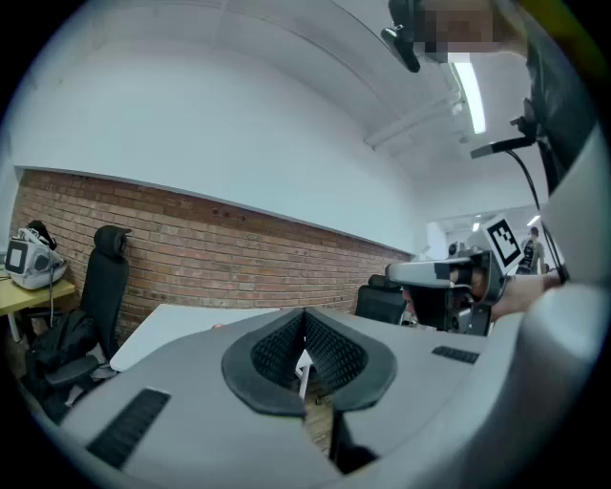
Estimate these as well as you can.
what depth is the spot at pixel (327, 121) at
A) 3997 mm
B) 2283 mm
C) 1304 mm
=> C
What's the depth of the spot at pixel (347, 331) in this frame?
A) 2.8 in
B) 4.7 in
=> A
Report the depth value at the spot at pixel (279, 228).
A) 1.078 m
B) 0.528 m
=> A
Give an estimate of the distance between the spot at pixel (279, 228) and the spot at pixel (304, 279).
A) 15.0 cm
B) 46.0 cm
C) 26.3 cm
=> B
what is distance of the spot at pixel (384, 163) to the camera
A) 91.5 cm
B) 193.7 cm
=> B
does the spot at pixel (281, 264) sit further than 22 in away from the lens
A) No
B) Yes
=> B
